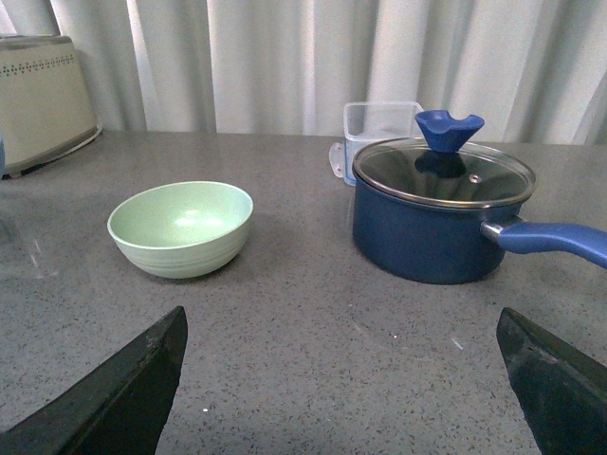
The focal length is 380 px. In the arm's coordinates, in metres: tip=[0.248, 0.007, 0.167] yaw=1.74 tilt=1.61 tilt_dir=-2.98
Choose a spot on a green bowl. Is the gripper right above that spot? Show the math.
Green bowl: pixel (182, 229)
Where the gripper would land: below the image
Offset right in the image ≈ -0.147 m
Offset up in the image ≈ 0.294 m
Image right, in the arm's axes = (cos(yaw), sin(yaw)) = (cos(1.74), sin(1.74)) = (-0.168, 0.986)
Image up, in the arm's axes = (-sin(yaw), cos(yaw)) = (-0.986, -0.168)
Move = offset right × image right + offset up × image up = -0.147 × (-0.168, 0.986) + 0.294 × (-0.986, -0.168) = (-0.265, -0.194) m
Goal = tip + move = (0.248, 0.007) + (-0.265, -0.194) = (-0.017, -0.187) m
Distance to move = √((-0.265)² + (-0.194)²) = 0.328 m
Lined up (within 0.02 m)? 0.328 ≥ 0.02, so no
